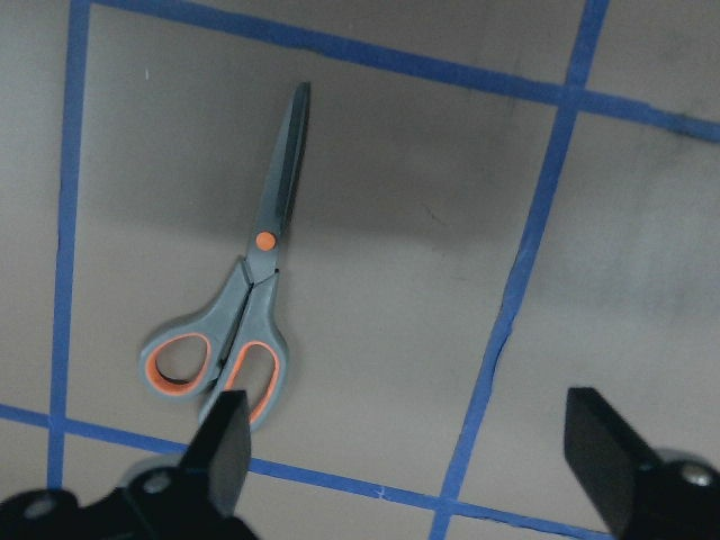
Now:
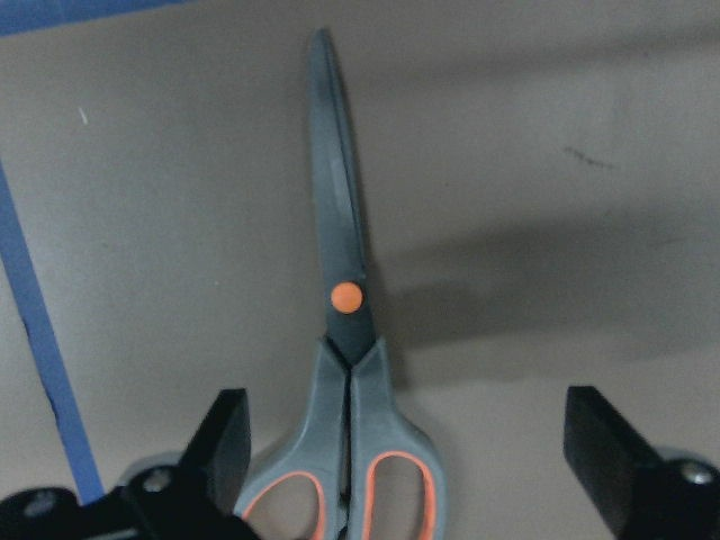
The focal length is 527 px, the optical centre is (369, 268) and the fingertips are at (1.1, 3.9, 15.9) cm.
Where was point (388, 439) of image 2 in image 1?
[261, 334]
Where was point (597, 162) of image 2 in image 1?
[437, 219]
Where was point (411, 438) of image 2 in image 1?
[275, 338]
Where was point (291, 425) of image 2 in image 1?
[205, 305]
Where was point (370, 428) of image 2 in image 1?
[252, 323]
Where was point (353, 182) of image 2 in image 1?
[293, 177]
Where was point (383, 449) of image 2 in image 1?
[255, 339]
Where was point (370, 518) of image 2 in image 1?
[234, 377]
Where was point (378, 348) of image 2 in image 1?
[273, 278]
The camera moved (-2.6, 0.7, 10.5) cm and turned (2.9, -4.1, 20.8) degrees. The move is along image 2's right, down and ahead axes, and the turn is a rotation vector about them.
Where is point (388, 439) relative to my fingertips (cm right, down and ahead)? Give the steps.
In image 1: (261, 334)
Lens distortion: small
Corrected for the turn = (261, 334) rotated by (-2.9, 4.1, -20.8) degrees = (333, 387)
Shift in x = 333 - 388 = -55 px
Pixels from centre = 333 - 369 = -36 px
Depth = (focal length * move right - pixels from centre * move ahead) / shift = (527 * (-2.6) - (-36) * 10.5) / (-55) = (-1370.2 - (-378)) / (-55) = -992.2 / (-55) = 18.0 cm
Right of the camera = (x - centre x) * depth / focal length = (388 - 369) * 18.0 / 527 = 0.6 cm
Down from the camera = (y - centre y) * depth / focal length = (439 - 268) * 18.0 / 527 = 5.8 cm
From the fingertips = (right, down, depth) - fingertips = (0.6, 5.8, 18.0) - (1.1, 3.9, 15.9) = (-0.5, 1.9, 2.1) cm
Would closing now pinch that exact spot? no
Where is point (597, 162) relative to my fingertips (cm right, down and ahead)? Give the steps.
In image 1: (437, 219)
Lens distortion: small
Corrected for the turn = (437, 219) rotated by (-2.9, 4.1, -20.8) degrees = (457, 217)
Shift in x = 457 - 597 = -140 px
Pixels from centre = 457 - 369 = 88 px
Depth = (focal length * move right - pixels from centre * move ahead) / shift = (527 * (-2.6) - 88 * 10.5) / (-140) = (-1370.2 - 924) / (-140) = -2294.2 / (-140) = 16.4 cm
Right of the camera = (x - centre x) * depth / focal length = (597 - 369) * 16.4 / 527 = 7.1 cm
Down from the camera = (y - centre y) * depth / focal length = (162 - 268) * 16.4 / 527 = -3.3 cm
From the fingertips = (right, down, depth) - fingertips = (7.1, -3.3, 16.4) - (1.1, 3.9, 15.9) = (6.0, -7.2, 0.5) cm
Would closing now pinch that exact spot? no
